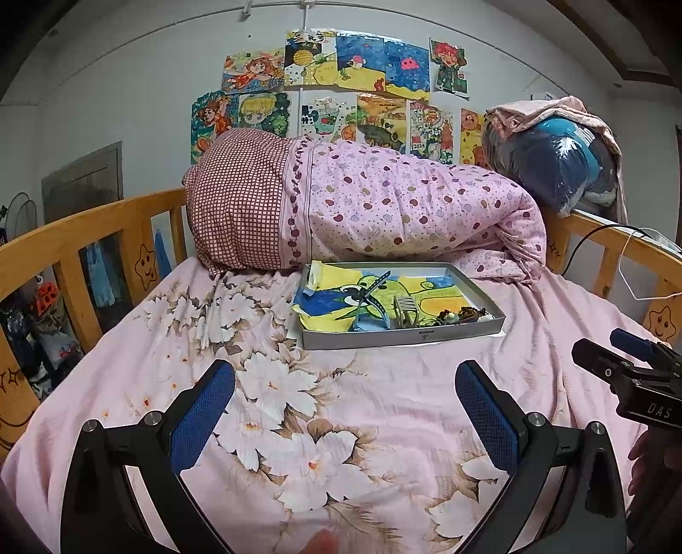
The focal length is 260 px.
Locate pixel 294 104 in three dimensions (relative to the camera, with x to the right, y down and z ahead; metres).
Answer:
(-0.225, -0.861, 1.002)

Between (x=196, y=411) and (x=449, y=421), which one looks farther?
(x=449, y=421)

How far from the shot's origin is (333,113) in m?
1.049

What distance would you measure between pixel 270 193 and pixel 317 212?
0.387ft

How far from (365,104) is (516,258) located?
39.43 inches

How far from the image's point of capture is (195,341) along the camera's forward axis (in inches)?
13.32

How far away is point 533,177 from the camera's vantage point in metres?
0.559

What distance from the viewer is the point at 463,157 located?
122.3cm

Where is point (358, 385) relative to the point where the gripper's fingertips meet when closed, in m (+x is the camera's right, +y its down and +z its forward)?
(0.020, 0.085, 0.174)

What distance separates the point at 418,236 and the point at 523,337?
30.4 centimetres

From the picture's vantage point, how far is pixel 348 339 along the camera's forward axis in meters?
0.367

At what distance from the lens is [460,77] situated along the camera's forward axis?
1.007 meters

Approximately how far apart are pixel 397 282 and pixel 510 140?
62.0 centimetres

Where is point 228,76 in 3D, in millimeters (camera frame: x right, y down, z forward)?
(-555, -1023, 869)

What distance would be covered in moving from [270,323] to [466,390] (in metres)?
0.366

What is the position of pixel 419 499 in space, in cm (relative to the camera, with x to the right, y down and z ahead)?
(6.5, 18.0, 16.1)

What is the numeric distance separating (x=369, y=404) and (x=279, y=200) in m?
0.445

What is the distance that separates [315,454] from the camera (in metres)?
0.212

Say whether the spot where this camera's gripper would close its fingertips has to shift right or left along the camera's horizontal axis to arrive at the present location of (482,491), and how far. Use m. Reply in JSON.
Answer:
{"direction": "right", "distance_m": 0.126}

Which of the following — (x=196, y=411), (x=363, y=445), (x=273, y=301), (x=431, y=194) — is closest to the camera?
(x=196, y=411)

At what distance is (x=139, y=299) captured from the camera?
42.8cm

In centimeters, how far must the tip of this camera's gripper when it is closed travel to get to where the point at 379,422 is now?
16.5

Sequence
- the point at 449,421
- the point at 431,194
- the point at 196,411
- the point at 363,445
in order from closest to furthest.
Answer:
the point at 196,411, the point at 363,445, the point at 449,421, the point at 431,194

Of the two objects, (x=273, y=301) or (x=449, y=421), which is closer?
(x=449, y=421)

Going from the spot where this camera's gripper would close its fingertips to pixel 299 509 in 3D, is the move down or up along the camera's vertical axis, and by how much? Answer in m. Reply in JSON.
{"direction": "down", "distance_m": 0.147}

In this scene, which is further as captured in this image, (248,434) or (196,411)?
(248,434)

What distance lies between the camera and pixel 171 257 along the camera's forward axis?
120.8cm
